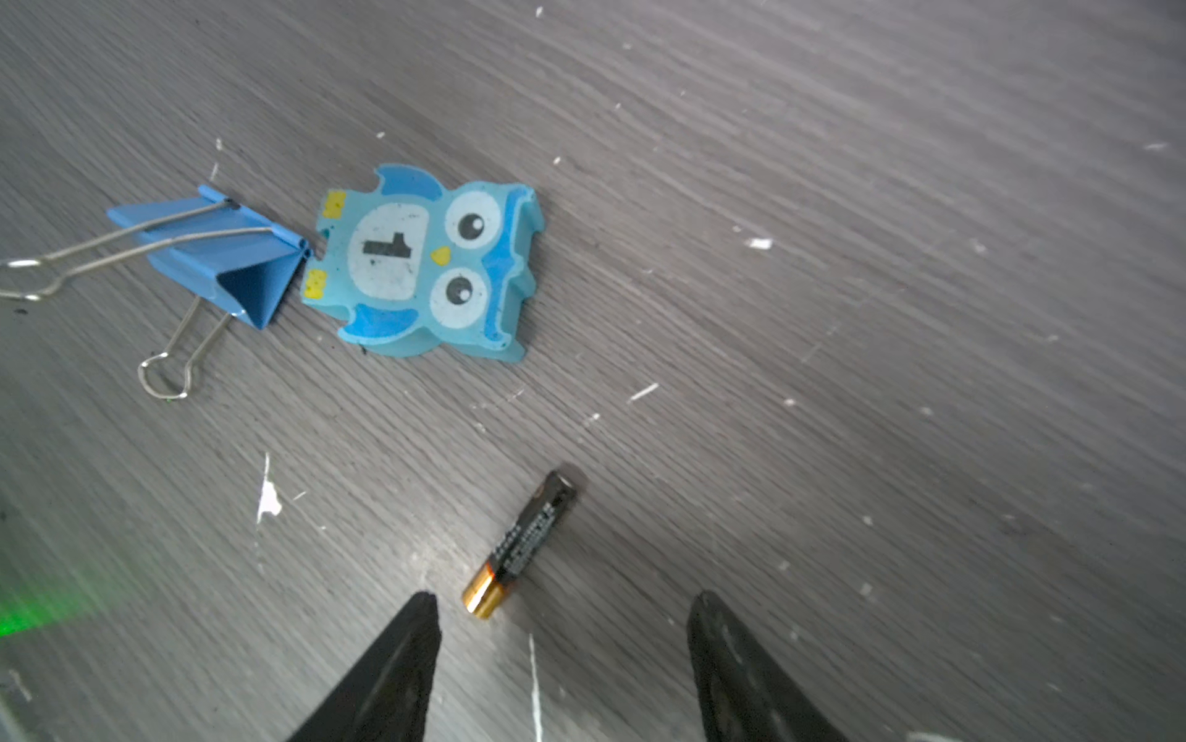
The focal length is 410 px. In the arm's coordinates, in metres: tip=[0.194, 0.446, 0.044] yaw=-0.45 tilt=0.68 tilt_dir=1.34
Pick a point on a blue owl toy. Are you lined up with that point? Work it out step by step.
Blue owl toy: pixel (422, 274)
Where the gripper would land if lowered vertically: (578, 578)
Error right in the picture ~ -0.043 m
Error up in the picture ~ 0.084 m
Picture right, in the arm's axes = (cos(yaw), sin(yaw)) = (cos(-0.45), sin(-0.45)) = (0.900, -0.435)
Picture up, in the arm's axes = (-sin(yaw), cos(yaw)) = (0.435, 0.900)
Move = error right * picture right + error up * picture up = -0.043 * (0.900, -0.435) + 0.084 * (0.435, 0.900) = (-0.002, 0.094) m
Goal = tip + move = (0.194, 0.446) + (-0.002, 0.094) = (0.192, 0.540) m
Length of the move = sqrt((-0.002)**2 + 0.094**2) = 0.094 m
Lined up (within 0.02 m)? 0.094 >= 0.02, so no
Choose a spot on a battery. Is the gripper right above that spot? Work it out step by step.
Battery: pixel (553, 498)
Where the gripper would land if lowered vertically: (578, 578)
Error right in the picture ~ -0.005 m
Error up in the picture ~ 0.022 m
Picture right, in the arm's axes = (cos(yaw), sin(yaw)) = (cos(-0.45), sin(-0.45)) = (0.900, -0.435)
Picture up, in the arm's axes = (-sin(yaw), cos(yaw)) = (0.435, 0.900)
Move = error right * picture right + error up * picture up = -0.005 * (0.900, -0.435) + 0.022 * (0.435, 0.900) = (0.005, 0.022) m
Goal = tip + move = (0.194, 0.446) + (0.005, 0.022) = (0.199, 0.468) m
Length of the move = sqrt(0.005**2 + 0.022**2) = 0.023 m
Lined up (within 0.02 m)? 0.023 >= 0.02, so no
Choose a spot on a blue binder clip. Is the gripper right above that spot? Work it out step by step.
Blue binder clip: pixel (224, 251)
Where the gripper would land if lowered vertically: (578, 578)
Error right in the picture ~ -0.109 m
Error up in the picture ~ 0.094 m
Picture right, in the arm's axes = (cos(yaw), sin(yaw)) = (cos(-0.45), sin(-0.45)) = (0.900, -0.435)
Picture up, in the arm's axes = (-sin(yaw), cos(yaw)) = (0.435, 0.900)
Move = error right * picture right + error up * picture up = -0.109 * (0.900, -0.435) + 0.094 * (0.435, 0.900) = (-0.057, 0.132) m
Goal = tip + move = (0.194, 0.446) + (-0.057, 0.132) = (0.137, 0.578) m
Length of the move = sqrt((-0.057)**2 + 0.132**2) = 0.144 m
Lined up (within 0.02 m)? 0.144 >= 0.02, so no
